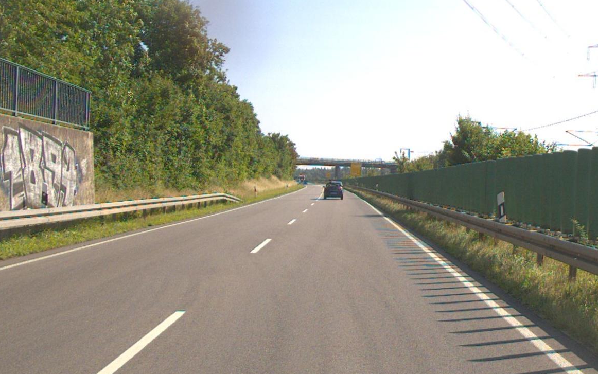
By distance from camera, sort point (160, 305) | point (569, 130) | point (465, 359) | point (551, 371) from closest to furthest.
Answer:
point (551, 371) → point (465, 359) → point (160, 305) → point (569, 130)

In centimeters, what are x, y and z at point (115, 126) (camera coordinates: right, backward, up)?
(-787, -3652, 249)

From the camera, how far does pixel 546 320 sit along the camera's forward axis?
9134 mm

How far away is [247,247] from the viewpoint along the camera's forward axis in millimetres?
18806

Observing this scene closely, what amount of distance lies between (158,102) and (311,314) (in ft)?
112

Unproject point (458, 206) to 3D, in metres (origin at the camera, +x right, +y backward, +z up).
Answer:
(4.53, -23.41, -0.53)

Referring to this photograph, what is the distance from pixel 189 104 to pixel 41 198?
3212cm

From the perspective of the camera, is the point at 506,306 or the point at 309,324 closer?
the point at 309,324

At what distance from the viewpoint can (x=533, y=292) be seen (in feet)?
35.8

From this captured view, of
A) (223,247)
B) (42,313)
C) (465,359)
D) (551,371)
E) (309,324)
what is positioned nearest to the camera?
(551,371)

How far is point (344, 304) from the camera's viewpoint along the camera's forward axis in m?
10.2

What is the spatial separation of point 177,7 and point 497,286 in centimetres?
4786

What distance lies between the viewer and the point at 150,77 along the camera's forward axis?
176 feet

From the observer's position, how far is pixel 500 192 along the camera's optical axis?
17.5 m

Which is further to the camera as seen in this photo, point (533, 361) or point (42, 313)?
point (42, 313)

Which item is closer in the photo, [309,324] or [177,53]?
[309,324]

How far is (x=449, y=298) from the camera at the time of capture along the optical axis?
10752 millimetres

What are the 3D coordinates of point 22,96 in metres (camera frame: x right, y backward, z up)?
(-6.19, -19.23, 1.94)

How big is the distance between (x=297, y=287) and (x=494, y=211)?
8.09 metres

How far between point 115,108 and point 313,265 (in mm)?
23282

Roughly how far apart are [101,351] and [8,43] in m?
19.2

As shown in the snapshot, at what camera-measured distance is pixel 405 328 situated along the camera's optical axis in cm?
856

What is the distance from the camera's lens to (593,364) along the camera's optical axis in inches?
271
